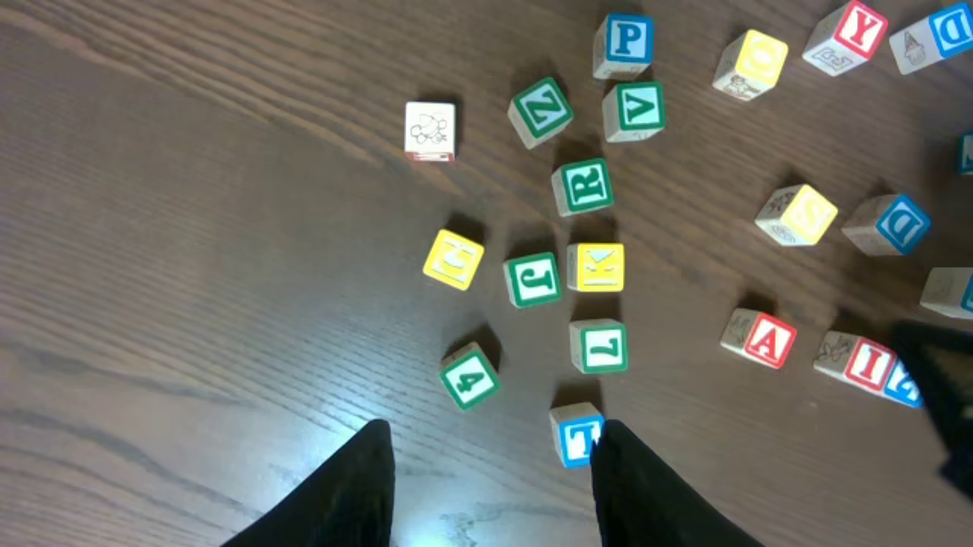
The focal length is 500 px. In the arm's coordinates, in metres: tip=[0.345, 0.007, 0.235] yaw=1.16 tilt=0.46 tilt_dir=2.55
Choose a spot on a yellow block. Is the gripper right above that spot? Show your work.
Yellow block: pixel (765, 50)
Spot straight below the gripper: (455, 322)
Error right in the image ≈ 0.196 m
Error up in the image ≈ 0.179 m
Image right, in the arm's axes = (cos(yaw), sin(yaw)) = (cos(1.16), sin(1.16)) = (0.399, 0.917)
Image up, in the arm's axes = (-sin(yaw), cos(yaw)) = (-0.917, 0.399)
Move = error right × image right + error up × image up = 0.196 × (0.399, 0.917) + 0.179 × (-0.917, 0.399) = (-0.086, 0.251) m
Goal = tip + move = (0.345, 0.007) + (-0.086, 0.251) = (0.259, 0.258) m
Length of the move = √((-0.086)² + 0.251²) = 0.265 m
Lined up (within 0.02 m)? 0.265 ≥ 0.02, so no
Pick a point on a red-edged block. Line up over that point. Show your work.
Red-edged block: pixel (870, 366)
Spot straight below the gripper: (455, 322)
Error right in the image ≈ 0.276 m
Error up in the image ≈ -0.025 m
Image right, in the arm's axes = (cos(yaw), sin(yaw)) = (cos(1.16), sin(1.16)) = (0.399, 0.917)
Image up, in the arm's axes = (-sin(yaw), cos(yaw)) = (-0.917, 0.399)
Move = error right × image right + error up × image up = 0.276 × (0.399, 0.917) + (-0.025) × (-0.917, 0.399) = (0.133, 0.243) m
Goal = tip + move = (0.345, 0.007) + (0.133, 0.243) = (0.478, 0.250) m
Length of the move = √(0.133² + 0.243²) = 0.277 m
Lined up before the move (within 0.02 m)? 0.277 ≥ 0.02, so no
